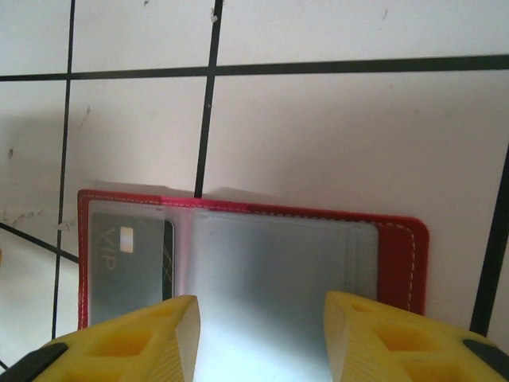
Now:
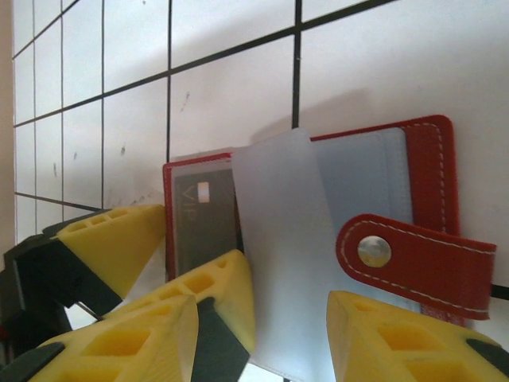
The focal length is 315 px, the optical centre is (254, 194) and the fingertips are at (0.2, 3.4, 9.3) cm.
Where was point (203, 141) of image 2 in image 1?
[103, 167]
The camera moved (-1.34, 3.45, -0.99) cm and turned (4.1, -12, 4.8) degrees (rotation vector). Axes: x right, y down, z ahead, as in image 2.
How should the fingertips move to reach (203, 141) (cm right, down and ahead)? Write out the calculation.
Same point in image 1: (103, 167)
Lens distortion: small
Corrected for the turn = (103, 167) rotated by (-4.1, 12, -4.8) degrees = (177, 200)
Disparity in y = 200 - 141 = 59 px
Pixels from centre = 200 - 194 = 6 px
Depth = (focal length * move down - pixels from centre * move ahead) / disparity = (315 * 3.45 - 6 * (-0.99)) / 59 = (1086.75 - (-5.94)) / 59 = 1092.69 / 59 = 18.5 cm
Right of the camera = (x - centre x) * depth / focal length = (203 - 254) * 18.5 / 315 = -3.0 cm
Down from the camera = (y - centre y) * depth / focal length = (141 - 194) * 18.5 / 315 = -3.1 cm
Offset = (right, down, depth) - fingertips = (-3.0, -3.1, 18.5) - (0.2, 3.4, 9.3) = (-3.2, -6.5, 9.2) cm
Between the fingers? no
